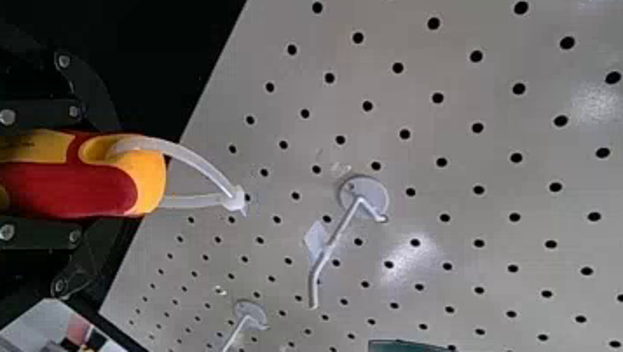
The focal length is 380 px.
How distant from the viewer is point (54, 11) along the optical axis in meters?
0.28

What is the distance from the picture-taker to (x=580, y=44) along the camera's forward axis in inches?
7.65

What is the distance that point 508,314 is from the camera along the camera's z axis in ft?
0.91

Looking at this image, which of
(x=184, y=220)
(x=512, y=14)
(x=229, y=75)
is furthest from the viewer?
(x=184, y=220)

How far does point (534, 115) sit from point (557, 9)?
0.05 metres

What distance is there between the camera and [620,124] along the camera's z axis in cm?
20.5

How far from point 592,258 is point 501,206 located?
64 millimetres

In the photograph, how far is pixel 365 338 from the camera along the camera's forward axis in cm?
33.2

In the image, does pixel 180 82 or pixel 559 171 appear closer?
pixel 559 171

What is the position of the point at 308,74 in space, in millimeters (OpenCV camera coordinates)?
(-3, -64, 237)

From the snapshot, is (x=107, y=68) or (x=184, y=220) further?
(x=184, y=220)

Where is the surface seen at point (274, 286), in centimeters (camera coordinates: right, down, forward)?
(-3.3, 9.9, 33.4)

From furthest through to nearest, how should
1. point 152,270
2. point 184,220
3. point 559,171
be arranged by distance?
point 152,270 > point 184,220 > point 559,171

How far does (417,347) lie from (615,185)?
14.7 centimetres

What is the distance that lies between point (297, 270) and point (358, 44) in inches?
7.39

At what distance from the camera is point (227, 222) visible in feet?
1.03

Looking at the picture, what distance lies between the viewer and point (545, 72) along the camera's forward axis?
0.20m

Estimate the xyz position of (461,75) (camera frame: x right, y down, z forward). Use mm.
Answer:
(83, -56, 214)

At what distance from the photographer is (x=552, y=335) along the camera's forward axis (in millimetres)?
277

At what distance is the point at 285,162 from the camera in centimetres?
27.1

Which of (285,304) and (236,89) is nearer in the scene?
(236,89)

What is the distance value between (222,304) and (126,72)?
230 mm

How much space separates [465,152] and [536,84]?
0.05 m
